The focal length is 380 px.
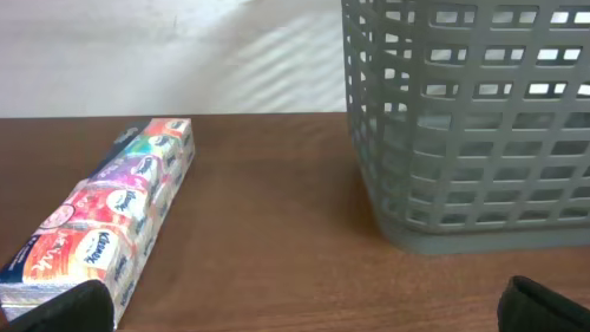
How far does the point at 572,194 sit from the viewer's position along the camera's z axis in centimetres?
31.3

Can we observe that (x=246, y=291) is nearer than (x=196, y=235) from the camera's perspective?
Yes

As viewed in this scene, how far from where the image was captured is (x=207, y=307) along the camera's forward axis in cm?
30.2

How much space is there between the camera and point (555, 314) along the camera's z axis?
0.242ft

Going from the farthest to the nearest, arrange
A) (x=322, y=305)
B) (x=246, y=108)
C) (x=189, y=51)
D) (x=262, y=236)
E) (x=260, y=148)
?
(x=246, y=108) → (x=189, y=51) → (x=260, y=148) → (x=262, y=236) → (x=322, y=305)

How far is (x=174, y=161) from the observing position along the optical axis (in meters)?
0.420

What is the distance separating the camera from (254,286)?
0.320 metres

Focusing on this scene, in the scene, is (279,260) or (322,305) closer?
(322,305)

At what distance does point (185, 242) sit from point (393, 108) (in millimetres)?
226

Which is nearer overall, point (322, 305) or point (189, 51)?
point (322, 305)

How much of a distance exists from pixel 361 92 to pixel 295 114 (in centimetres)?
27.8

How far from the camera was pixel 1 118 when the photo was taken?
2.026 feet

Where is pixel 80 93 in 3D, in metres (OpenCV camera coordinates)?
(-0.330, -0.111, 0.605)

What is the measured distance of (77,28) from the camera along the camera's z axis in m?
0.556

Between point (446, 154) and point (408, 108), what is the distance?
44 millimetres

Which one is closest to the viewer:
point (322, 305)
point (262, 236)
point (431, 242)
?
point (322, 305)

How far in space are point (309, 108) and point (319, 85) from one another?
41mm

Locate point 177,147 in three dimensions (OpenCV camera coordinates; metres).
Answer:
(-0.130, -0.021, 0.433)

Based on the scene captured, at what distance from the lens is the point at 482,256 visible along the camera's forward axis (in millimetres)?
342

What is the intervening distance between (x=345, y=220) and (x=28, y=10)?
0.520m

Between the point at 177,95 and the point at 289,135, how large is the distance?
19.6cm

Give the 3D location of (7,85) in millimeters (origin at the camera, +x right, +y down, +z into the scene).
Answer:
(-433, -121, 597)

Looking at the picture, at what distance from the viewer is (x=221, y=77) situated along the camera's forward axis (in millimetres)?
596
